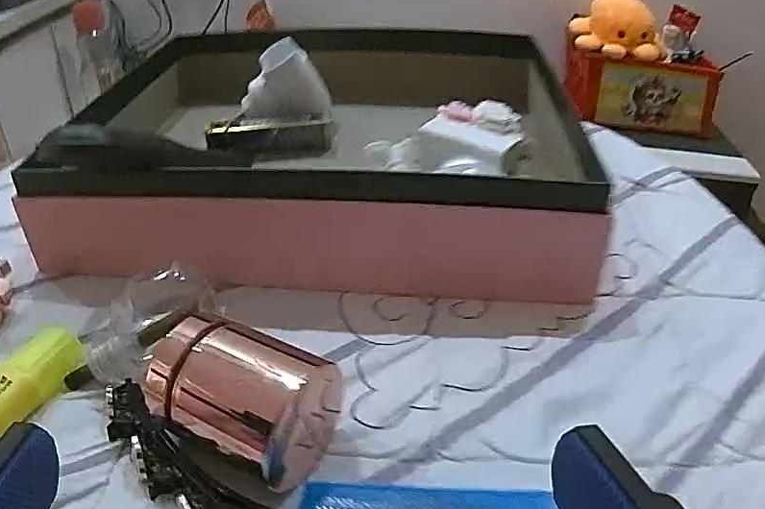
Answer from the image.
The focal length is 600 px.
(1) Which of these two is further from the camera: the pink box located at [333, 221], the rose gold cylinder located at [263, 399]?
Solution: pink box
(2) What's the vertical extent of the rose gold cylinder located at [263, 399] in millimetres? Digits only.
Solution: 37
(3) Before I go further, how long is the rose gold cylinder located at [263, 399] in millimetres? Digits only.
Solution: 62
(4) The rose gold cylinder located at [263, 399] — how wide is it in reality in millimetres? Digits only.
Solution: 38
